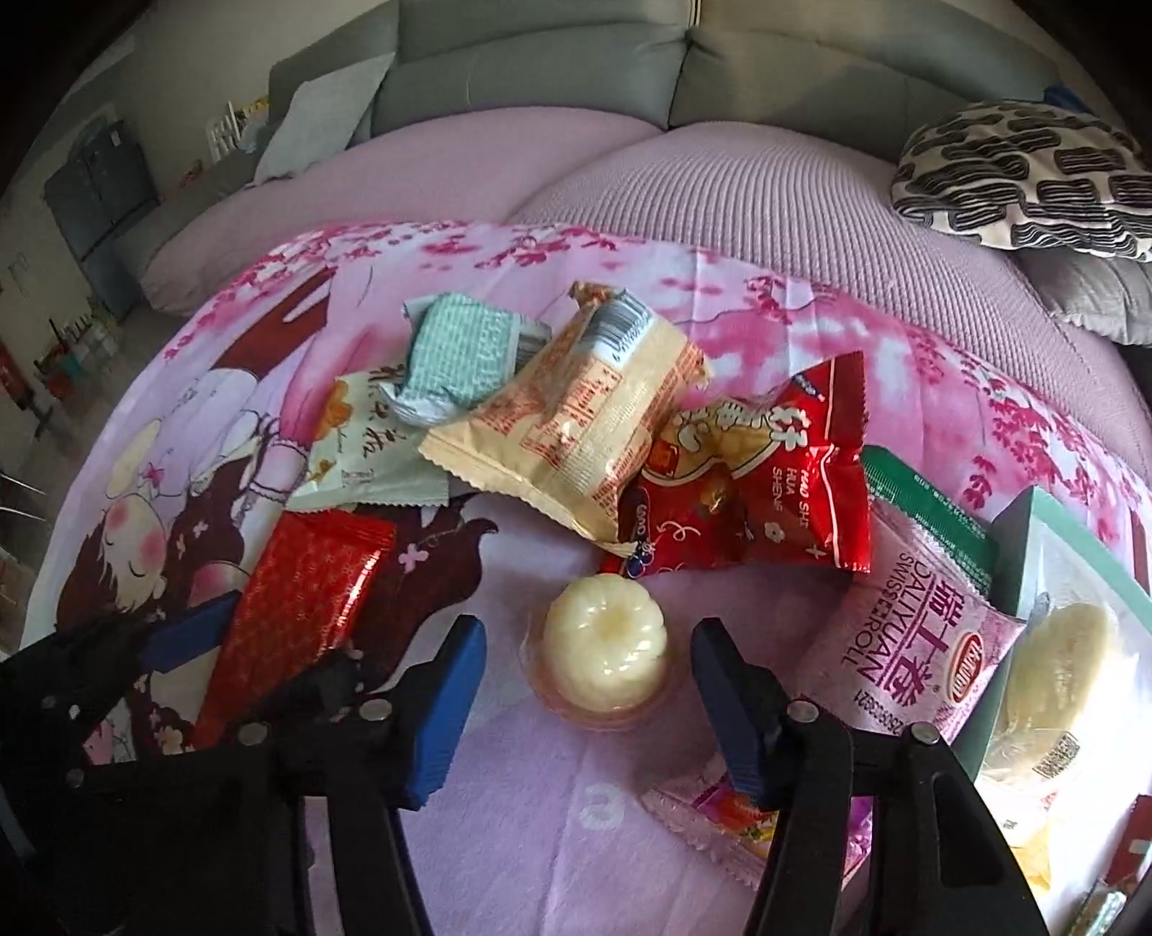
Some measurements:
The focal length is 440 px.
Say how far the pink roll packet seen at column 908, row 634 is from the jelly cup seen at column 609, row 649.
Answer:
Roughly 7 cm.
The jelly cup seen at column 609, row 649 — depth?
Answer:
About 10 cm from the camera.
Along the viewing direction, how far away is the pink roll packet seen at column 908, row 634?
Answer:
Approximately 8 cm.
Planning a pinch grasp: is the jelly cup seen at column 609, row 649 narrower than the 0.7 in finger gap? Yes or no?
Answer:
no
